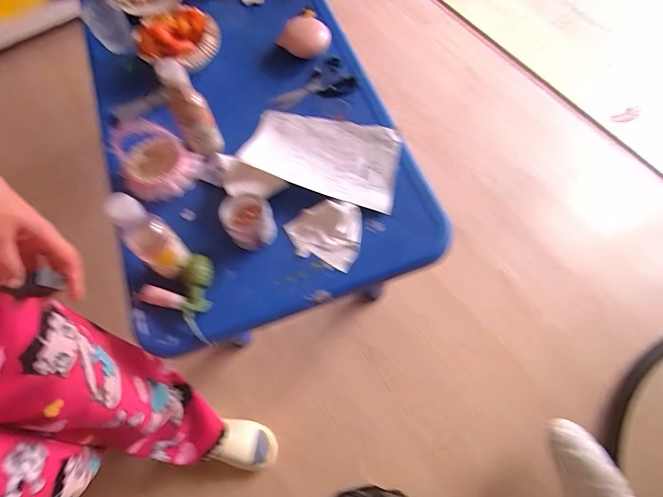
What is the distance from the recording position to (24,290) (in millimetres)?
404

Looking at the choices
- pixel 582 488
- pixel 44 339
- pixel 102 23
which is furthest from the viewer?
pixel 102 23

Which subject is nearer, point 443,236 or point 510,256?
point 443,236

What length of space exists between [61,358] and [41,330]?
0.143ft

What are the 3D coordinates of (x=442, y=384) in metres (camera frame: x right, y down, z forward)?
(0.299, 0.367, 1.070)

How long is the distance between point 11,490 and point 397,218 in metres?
0.67

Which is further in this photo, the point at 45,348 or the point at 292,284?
the point at 292,284

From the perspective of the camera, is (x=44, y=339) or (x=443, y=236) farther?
(x=443, y=236)

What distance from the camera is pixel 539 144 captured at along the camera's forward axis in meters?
1.43

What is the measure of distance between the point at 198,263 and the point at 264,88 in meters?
0.46

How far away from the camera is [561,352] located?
1.12 metres

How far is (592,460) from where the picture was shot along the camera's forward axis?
0.82 metres

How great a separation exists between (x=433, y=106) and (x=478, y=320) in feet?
2.62

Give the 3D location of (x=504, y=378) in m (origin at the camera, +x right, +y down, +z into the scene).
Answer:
(0.471, 0.352, 1.076)

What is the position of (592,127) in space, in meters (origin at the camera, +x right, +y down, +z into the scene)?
(0.973, -0.453, 1.481)

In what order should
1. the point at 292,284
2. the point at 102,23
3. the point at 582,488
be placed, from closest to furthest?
the point at 292,284, the point at 582,488, the point at 102,23

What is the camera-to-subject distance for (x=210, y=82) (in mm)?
878

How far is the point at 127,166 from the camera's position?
73.9cm

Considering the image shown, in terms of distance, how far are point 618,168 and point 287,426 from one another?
1.41 metres

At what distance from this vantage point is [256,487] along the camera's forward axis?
101.2cm

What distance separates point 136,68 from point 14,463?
2.408ft

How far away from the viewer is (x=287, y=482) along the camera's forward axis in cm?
100.5

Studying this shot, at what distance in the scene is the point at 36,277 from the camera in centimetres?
38.9
